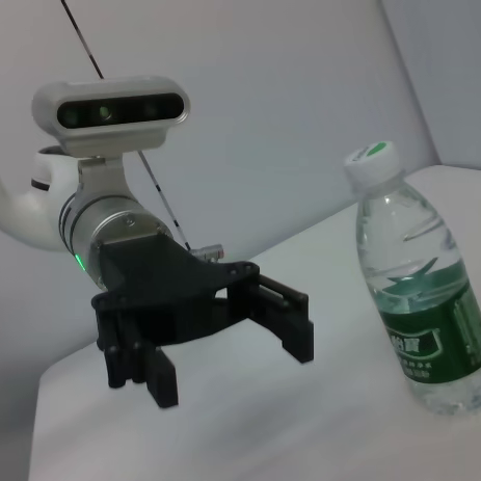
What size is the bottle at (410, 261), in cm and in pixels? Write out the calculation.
Actual size: about 17.8 cm
Edges: (364, 147), (470, 410)
Size in pixels = sqrt((470 - 364)^2 + (410 - 147)^2) = 284 px
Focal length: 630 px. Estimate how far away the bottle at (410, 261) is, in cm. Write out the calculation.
Distance = focal length * actual size / size in pixels = 630 * 17.8 / 284 = 39.5 cm
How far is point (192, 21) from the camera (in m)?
0.76
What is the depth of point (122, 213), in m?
0.39
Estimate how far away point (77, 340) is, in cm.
82.5
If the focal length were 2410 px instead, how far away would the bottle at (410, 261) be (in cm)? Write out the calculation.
Distance = focal length * actual size / size in pixels = 2410 * 17.8 / 284 = 151.0 cm
